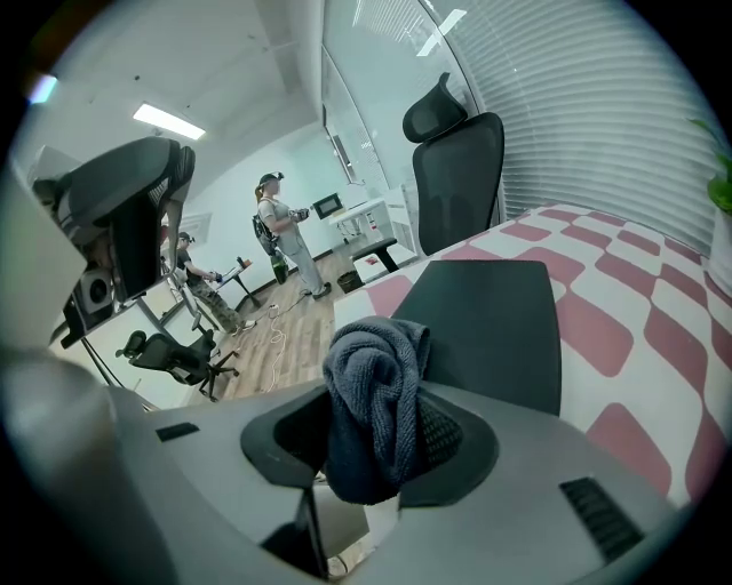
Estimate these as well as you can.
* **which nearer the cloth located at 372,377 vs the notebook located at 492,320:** The cloth
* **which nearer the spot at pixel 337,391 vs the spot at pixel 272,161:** The spot at pixel 337,391
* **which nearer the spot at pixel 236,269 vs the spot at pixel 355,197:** The spot at pixel 355,197
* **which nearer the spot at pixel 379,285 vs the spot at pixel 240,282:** The spot at pixel 379,285
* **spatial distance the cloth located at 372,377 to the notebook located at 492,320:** 11cm
